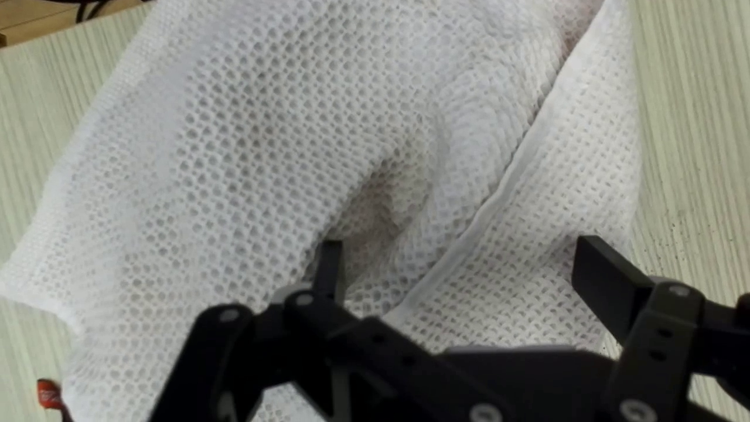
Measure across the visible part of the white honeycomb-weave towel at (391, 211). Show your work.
Physical size ≈ 26.5 cm
Edges: (37, 211), (633, 211)
Size in pixels = 633 - 37 = 596 px
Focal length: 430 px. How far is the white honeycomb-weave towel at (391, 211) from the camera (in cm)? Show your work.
Distance from the camera = focal length * physical size / size in pixels = 430 * 26.5 / 596 = 19.1 cm
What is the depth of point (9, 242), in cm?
22.5
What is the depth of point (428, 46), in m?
0.17
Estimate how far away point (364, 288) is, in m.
0.16
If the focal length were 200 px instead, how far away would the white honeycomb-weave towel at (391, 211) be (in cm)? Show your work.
Distance from the camera = focal length * physical size / size in pixels = 200 * 26.5 / 596 = 8.9 cm
